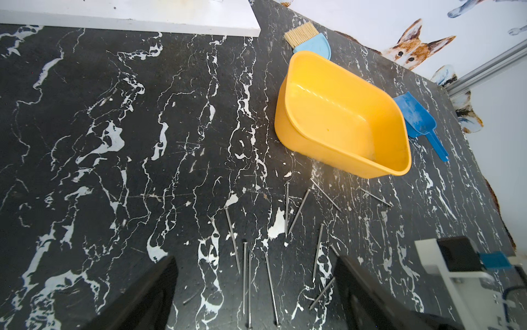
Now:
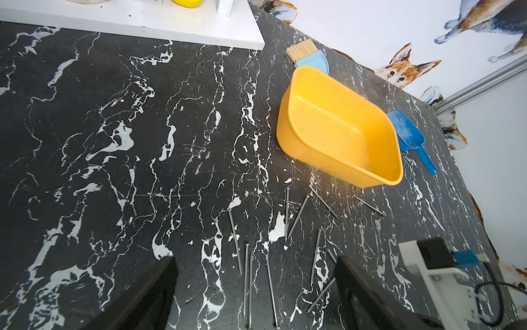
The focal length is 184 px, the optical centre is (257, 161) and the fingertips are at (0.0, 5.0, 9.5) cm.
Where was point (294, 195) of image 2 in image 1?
[295, 189]
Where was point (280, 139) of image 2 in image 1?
[278, 131]
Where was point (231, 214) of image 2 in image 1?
[228, 212]
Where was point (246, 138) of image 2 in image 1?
[242, 132]
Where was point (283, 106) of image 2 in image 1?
[280, 96]
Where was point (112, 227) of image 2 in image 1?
[105, 230]
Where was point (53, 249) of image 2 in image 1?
[46, 255]
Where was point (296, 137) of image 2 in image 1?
[294, 129]
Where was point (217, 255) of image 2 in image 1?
[215, 255]
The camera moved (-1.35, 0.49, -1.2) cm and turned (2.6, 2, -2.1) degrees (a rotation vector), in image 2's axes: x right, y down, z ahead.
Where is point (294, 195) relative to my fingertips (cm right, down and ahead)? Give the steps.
In image 1: (295, 189)
Lens distortion: small
Corrected for the turn = (295, 189) rotated by (-2.6, -2, 2.1) degrees = (287, 199)
Parallax in x = 287 − 294 = -7 px, too small to triangulate
Estimated depth ≈ 29.9 cm
Right of the camera ≈ 6.0 cm
Down from the camera ≈ 5.1 cm
From the fingertips = (right, down, depth) − fingertips = (6.0, 5.1, 29.9) − (0.0, 5.0, 9.5) = (6.0, 0.1, 20.4) cm
If I closed now, would that point be between the fingertips? no
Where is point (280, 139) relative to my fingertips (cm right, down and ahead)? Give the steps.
In image 1: (278, 131)
Lens distortion: small
Corrected for the turn = (278, 131) rotated by (-2.6, -2, 2.1) degrees = (272, 140)
Parallax in x = 272 − 280 = -8 px, too small to triangulate
Estimated depth ≈ 30.6 cm
Right of the camera ≈ 3.8 cm
Down from the camera ≈ -3.4 cm
From the fingertips = (right, down, depth) − fingertips = (3.8, -3.4, 30.6) − (0.0, 5.0, 9.5) = (3.8, -8.4, 21.1) cm
If I closed now, would that point be between the fingertips? no
